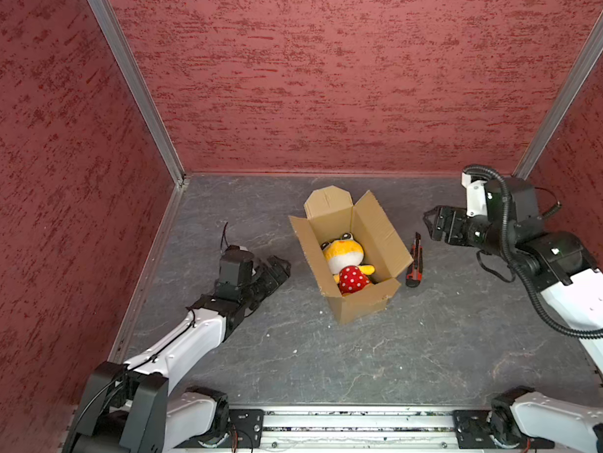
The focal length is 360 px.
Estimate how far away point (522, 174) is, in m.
1.237
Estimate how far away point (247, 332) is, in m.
0.893
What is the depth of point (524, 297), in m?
0.957
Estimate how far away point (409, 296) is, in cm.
95.3
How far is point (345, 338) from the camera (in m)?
0.885
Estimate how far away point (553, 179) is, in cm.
109.4
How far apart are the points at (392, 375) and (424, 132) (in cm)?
70.7
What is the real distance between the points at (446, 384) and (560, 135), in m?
0.783
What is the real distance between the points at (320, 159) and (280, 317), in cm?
54.6
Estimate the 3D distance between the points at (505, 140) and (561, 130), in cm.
15.7
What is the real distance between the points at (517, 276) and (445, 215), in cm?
17.5
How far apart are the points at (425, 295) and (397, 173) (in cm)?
45.9
